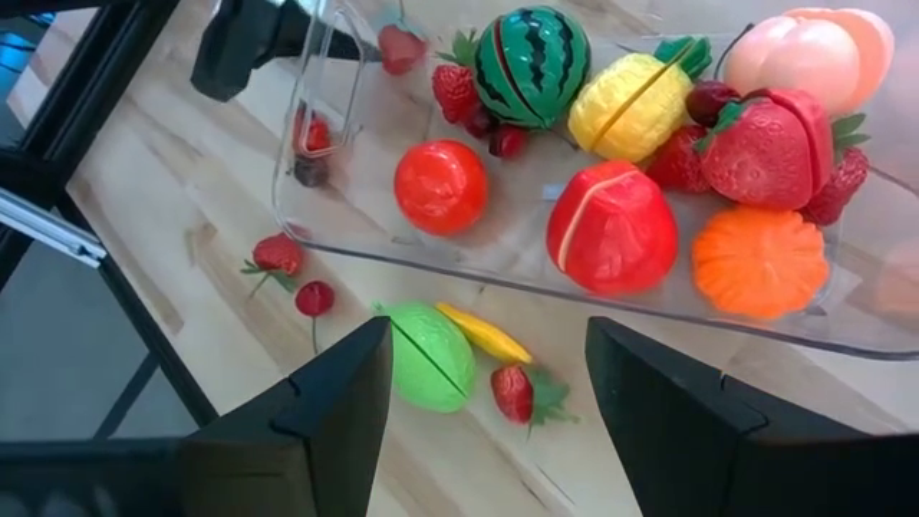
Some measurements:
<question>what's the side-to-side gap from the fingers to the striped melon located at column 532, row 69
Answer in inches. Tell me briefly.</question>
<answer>Something like 1.1 in to the right.</answer>
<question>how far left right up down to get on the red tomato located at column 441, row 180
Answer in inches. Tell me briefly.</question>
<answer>Translate 0.8 in to the left and 0.2 in up.</answer>
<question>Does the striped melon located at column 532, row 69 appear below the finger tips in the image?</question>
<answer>No.</answer>
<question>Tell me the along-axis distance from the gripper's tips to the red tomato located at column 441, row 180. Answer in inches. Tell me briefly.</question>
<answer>The red tomato located at column 441, row 180: 6.2 in.</answer>
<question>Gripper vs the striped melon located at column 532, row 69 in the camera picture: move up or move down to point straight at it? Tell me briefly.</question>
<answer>Shift up, then it points at the striped melon located at column 532, row 69.</answer>
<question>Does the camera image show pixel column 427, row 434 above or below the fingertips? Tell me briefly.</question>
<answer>Pixel column 427, row 434 appears below the fingertips in the camera image.</answer>
